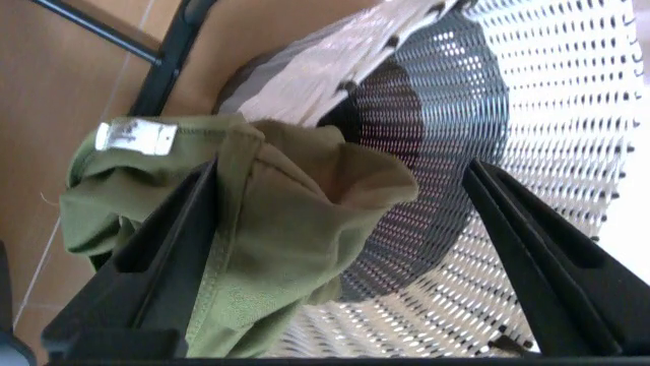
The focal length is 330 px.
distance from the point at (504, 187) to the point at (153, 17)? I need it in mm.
approximately 520 millimetres
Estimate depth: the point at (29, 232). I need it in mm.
approximately 451 millimetres
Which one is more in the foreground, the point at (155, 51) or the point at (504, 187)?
the point at (504, 187)
